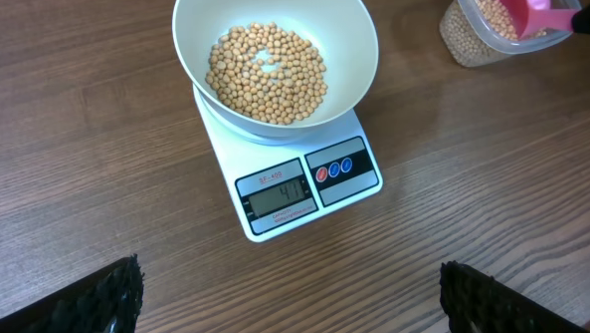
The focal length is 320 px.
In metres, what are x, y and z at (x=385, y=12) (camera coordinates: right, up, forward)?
(0.120, 0.203, 0.421)

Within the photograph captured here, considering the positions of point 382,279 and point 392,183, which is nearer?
point 382,279

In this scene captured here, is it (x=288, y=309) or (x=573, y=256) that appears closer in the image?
(x=288, y=309)

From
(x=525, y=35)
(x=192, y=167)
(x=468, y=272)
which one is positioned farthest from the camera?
(x=525, y=35)

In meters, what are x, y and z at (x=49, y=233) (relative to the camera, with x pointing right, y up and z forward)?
(-0.210, -0.058, 0.278)

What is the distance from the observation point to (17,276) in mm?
265

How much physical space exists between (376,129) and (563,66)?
33.4 cm

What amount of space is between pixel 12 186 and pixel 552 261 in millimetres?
564

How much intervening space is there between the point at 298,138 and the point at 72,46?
248mm

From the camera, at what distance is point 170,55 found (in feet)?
1.127

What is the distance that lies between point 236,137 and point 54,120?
0.560ft

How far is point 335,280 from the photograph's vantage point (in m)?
0.316

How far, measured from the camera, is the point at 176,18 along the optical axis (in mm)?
238

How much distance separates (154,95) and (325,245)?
0.230 meters

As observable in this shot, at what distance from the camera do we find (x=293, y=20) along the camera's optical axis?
32.9cm

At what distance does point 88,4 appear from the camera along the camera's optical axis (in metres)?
0.340

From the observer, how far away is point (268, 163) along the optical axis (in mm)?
310

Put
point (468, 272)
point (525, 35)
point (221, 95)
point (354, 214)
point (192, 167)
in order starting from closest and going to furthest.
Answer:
point (468, 272), point (221, 95), point (192, 167), point (354, 214), point (525, 35)

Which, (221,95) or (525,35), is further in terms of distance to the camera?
(525,35)

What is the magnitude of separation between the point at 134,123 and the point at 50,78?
0.091m

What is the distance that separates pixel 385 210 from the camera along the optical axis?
0.346 meters

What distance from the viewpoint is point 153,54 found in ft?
1.115

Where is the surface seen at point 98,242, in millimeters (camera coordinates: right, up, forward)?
(-171, -67, 283)
